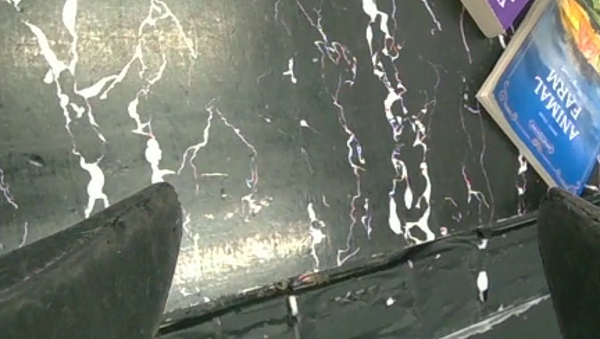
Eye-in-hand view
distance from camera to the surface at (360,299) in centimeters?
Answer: approximately 41.7 centimeters
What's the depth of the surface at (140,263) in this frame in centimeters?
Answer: approximately 13.0 centimeters
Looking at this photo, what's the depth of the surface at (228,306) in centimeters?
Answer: approximately 37.2 centimeters
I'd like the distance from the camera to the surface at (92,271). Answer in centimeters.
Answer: approximately 10.8 centimeters
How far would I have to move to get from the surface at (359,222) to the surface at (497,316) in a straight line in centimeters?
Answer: approximately 15.7 centimeters
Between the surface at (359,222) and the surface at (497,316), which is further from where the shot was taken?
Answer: the surface at (497,316)
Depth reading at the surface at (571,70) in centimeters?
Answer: approximately 50.7 centimeters
